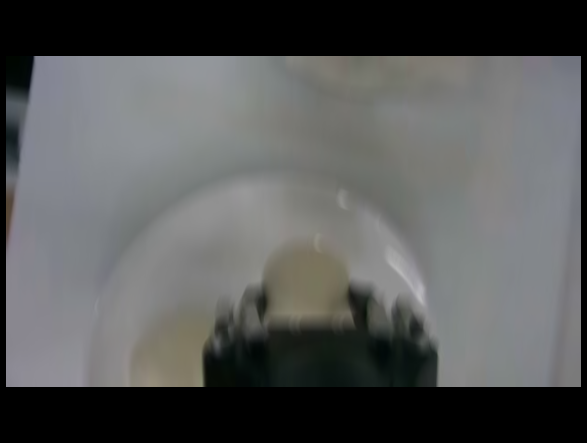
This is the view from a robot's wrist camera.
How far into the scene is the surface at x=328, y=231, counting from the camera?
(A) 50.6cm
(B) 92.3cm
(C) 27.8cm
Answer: (C)
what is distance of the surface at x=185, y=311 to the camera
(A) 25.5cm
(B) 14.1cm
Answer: (A)
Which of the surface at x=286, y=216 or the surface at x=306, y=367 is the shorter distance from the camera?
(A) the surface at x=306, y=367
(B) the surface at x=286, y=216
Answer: (A)
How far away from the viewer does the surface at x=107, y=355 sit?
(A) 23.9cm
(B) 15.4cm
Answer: (A)
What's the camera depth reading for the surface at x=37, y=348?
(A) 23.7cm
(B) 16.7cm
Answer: (A)
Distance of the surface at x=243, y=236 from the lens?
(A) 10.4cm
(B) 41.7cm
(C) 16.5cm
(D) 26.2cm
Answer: (D)
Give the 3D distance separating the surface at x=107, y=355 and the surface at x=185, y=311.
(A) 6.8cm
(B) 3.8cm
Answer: (A)
